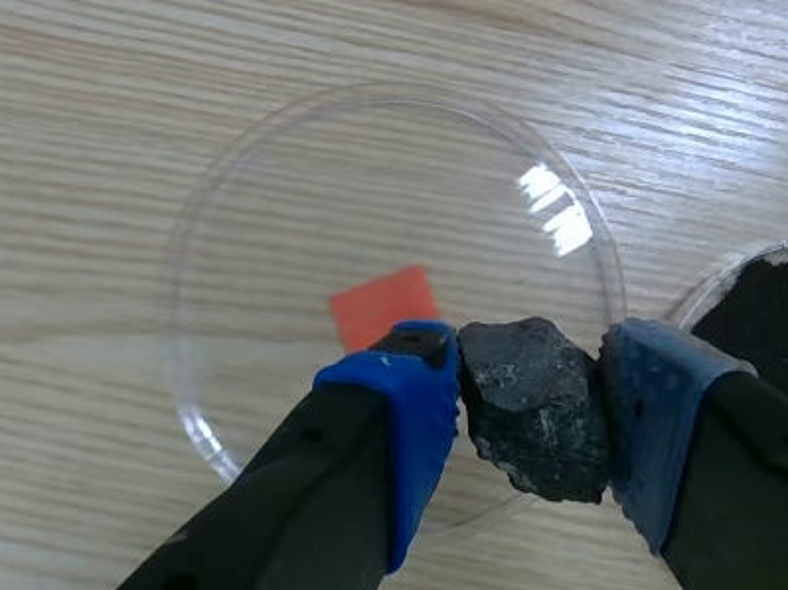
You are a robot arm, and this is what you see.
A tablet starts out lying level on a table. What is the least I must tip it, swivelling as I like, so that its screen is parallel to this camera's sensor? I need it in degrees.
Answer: 6 deg
